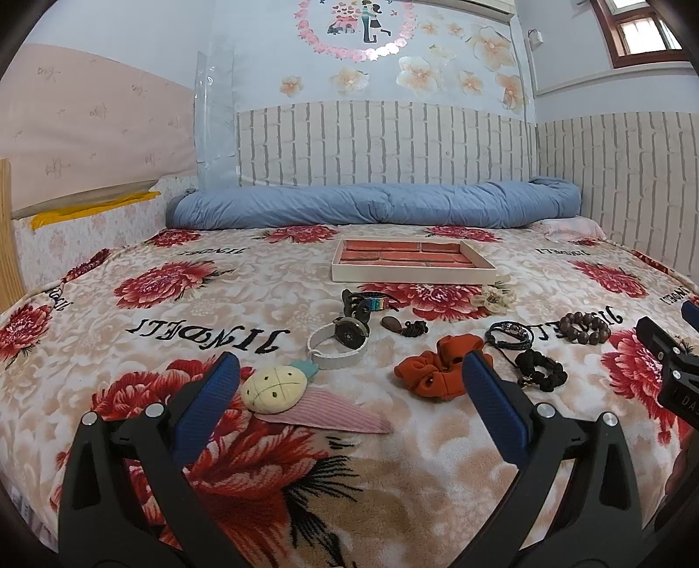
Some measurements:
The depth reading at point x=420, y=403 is 8.8 inches.
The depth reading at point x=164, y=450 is 1.8 inches.
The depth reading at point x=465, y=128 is 50.3 inches.
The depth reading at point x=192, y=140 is 46.7 inches.
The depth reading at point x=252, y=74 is 45.6 inches.
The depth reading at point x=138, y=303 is 16.2 inches.
